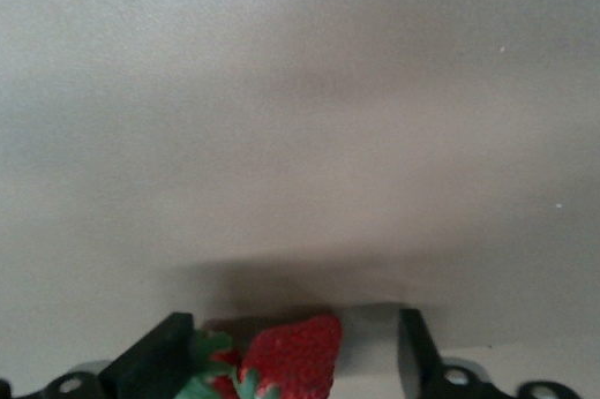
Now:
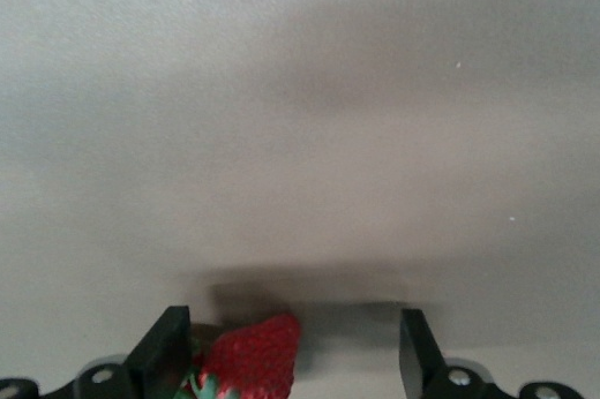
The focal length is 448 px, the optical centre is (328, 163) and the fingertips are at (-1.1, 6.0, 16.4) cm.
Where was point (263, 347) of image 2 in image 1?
[305, 345]
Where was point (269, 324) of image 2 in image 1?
[312, 323]
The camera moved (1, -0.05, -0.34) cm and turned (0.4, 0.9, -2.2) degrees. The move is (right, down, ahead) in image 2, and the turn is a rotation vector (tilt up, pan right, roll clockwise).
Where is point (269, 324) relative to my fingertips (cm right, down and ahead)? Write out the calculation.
In image 1: (312, 323)
Lens distortion: small
Corrected for the turn = (312, 323) rotated by (-0.4, -0.9, 2.2) degrees = (299, 326)
Shift in x = 299 − 269 = 30 px
Pixels from centre = 299 − 328 = -29 px
Depth = (focal length × move right − pixels from centre × move ahead) / shift = (448 × 1 − (-29) × (-0.34)) / 30 = (448 − 9.86) / 30 = 438.14 / 30 = 14.6 cm
Right of the camera = (x − centre x) × depth / focal length = (269 − 328) × 14.6 / 448 = -1.9 cm
Down from the camera = (y − centre y) × depth / focal length = (324 − 163) × 14.6 / 448 = 5.2 cm
From the fingertips = (right, down, depth) − fingertips = (-1.9, 5.2, 14.6) − (-1.1, 6.0, 16.4) = (-0.8, -0.8, -1.8) cm
Between the fingers? yes
